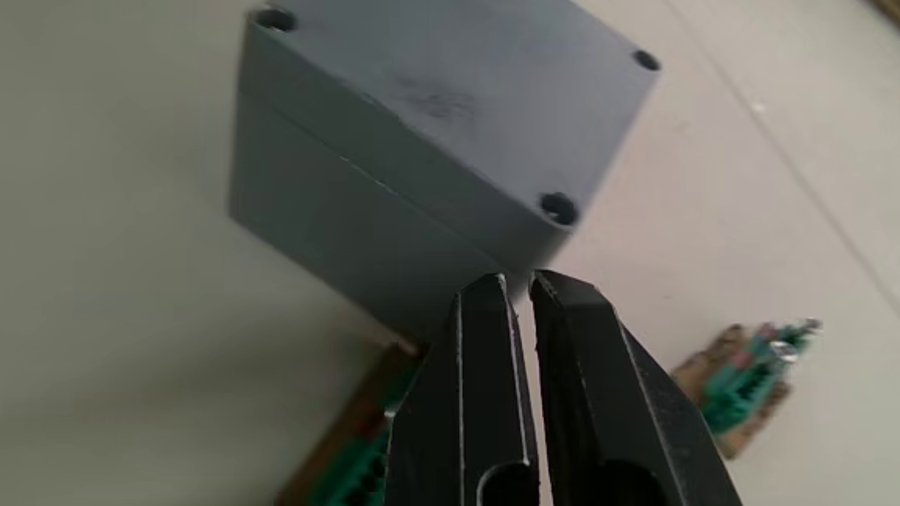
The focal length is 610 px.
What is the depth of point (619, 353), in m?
0.07
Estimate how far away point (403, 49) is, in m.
0.12
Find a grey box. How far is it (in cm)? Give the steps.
Pixel: (436, 110)
Endpoints: (252, 12), (574, 227)
Span in the image = sqrt((574 - 252)^2 + (227 - 12)^2) = 387 px
Actual span ≈ 6.7 cm
Distance from the camera = focal length * actual span / span in the image = 610 * 6.7 / 387 = 10.6 cm
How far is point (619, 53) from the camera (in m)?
0.15
